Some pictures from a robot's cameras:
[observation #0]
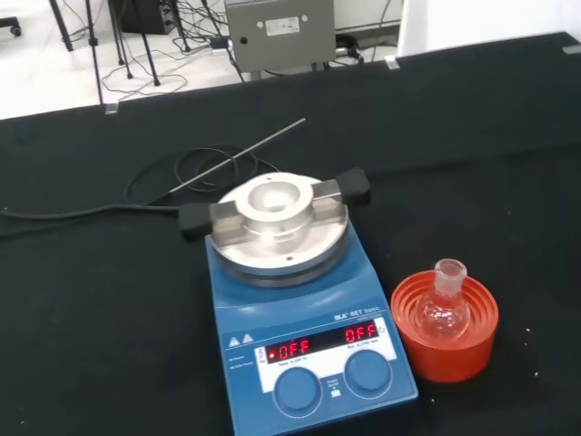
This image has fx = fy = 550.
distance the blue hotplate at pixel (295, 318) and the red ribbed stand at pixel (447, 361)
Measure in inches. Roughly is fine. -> About 5 inches.
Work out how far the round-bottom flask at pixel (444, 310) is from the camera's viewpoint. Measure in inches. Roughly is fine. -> About 20 inches.
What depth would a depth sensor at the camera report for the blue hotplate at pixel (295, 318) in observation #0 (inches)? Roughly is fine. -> About 20 inches.
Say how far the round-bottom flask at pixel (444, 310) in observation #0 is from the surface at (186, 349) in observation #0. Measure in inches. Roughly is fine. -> About 10 inches.
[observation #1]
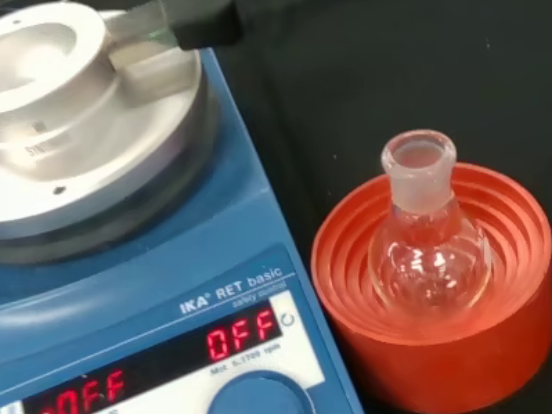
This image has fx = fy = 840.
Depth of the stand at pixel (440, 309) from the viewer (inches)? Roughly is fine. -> About 13 inches.
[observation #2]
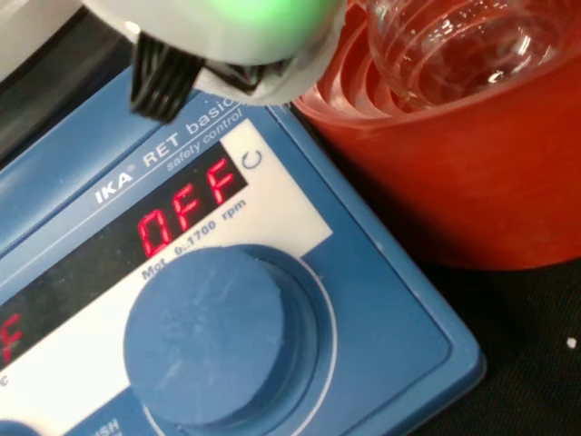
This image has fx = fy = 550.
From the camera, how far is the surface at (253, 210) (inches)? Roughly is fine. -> About 5 inches.
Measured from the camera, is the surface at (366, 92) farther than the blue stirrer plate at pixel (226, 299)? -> Yep.
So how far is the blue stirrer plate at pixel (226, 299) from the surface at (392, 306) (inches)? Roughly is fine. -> About 1 inch.
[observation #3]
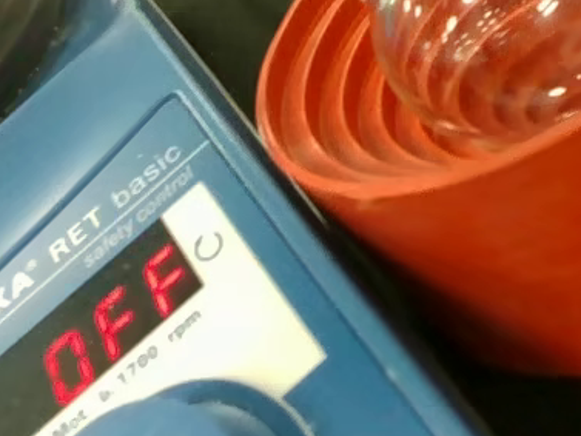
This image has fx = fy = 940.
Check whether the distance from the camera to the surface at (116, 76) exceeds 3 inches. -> Yep.
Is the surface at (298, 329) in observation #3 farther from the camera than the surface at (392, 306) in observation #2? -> Yep.
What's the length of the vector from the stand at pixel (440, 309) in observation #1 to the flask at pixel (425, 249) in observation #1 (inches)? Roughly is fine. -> About 1 inch.
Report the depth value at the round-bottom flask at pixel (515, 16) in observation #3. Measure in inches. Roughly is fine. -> About 6 inches.
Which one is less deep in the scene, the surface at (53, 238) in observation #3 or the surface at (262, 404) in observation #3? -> The surface at (262, 404) in observation #3.
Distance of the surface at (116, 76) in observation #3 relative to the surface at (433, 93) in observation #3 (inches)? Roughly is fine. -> About 2 inches.
